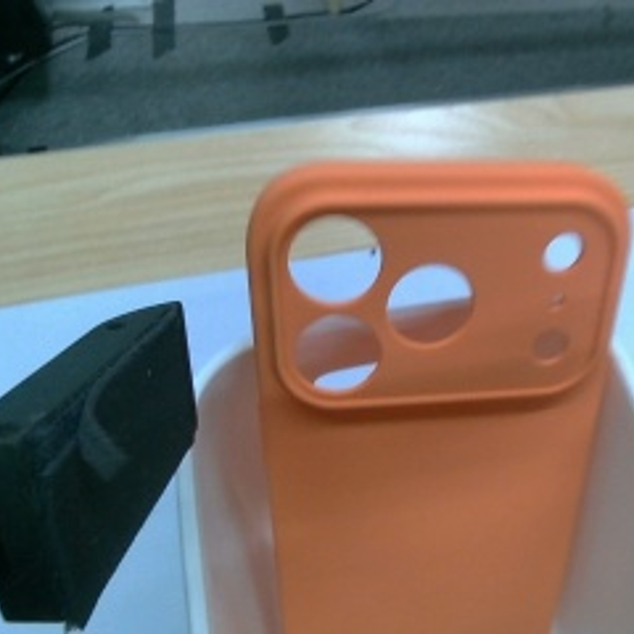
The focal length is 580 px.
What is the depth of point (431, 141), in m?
0.318
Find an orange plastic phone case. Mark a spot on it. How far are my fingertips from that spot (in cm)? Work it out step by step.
Where the fingertips would meet: at (455, 327), depth ≈ 11.2 cm
Orange plastic phone case: at (426, 460), depth ≈ 12.9 cm
Ahead = object depth - fingertip depth = 12.9 - 11.2 = 1.7 cm
Right of the fingertips ≈ -0.5 cm
Down from the fingertips ≈ 3.0 cm
Total distance = √(ahead² + right² + down²) = √(1.7² + (-0.5)² + 3.0²) = 3.5 cm
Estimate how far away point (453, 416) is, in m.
0.125
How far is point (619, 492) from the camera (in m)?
0.132
